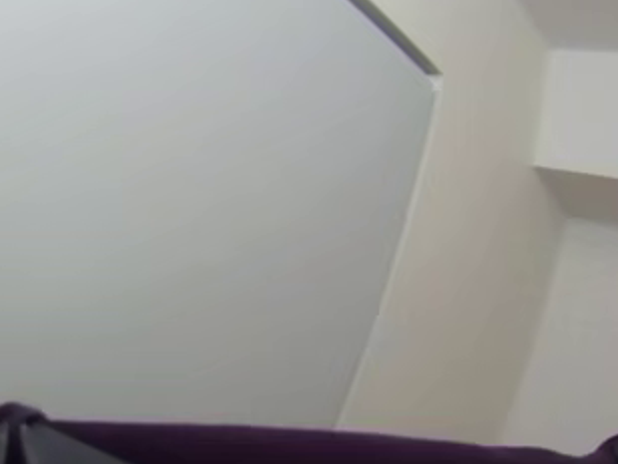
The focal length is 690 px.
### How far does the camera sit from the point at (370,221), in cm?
136.6 centimeters.

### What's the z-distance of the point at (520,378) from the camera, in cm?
209.1 centimeters.

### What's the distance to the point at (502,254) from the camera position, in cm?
183.8 centimeters.

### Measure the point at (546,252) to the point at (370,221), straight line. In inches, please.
38.8 inches.

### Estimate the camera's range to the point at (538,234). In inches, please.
79.9 inches.

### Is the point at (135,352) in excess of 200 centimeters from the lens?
No.

